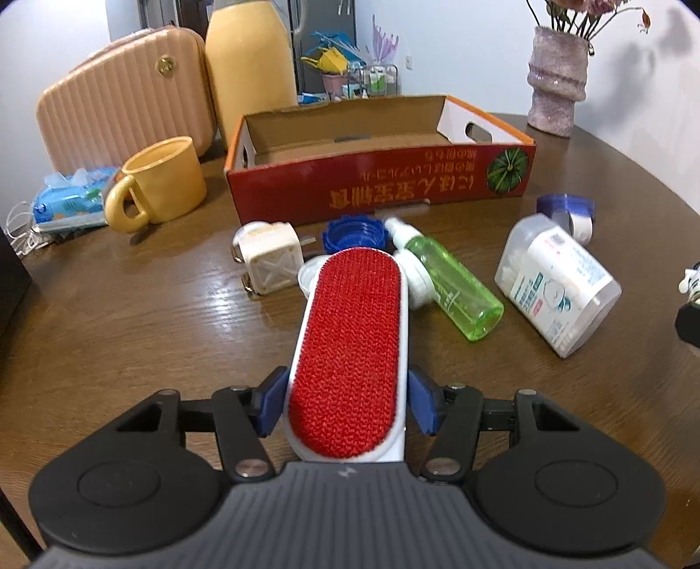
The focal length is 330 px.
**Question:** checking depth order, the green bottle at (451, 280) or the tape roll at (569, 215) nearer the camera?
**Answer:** the green bottle

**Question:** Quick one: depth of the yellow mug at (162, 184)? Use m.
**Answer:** 0.313 metres

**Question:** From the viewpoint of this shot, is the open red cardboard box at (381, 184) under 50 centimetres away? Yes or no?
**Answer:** yes

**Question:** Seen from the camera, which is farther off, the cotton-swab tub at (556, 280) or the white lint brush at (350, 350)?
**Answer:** the cotton-swab tub

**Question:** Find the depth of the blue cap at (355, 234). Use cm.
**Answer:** 27.8 centimetres

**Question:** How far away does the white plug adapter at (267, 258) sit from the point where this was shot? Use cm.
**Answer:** 23.1 centimetres

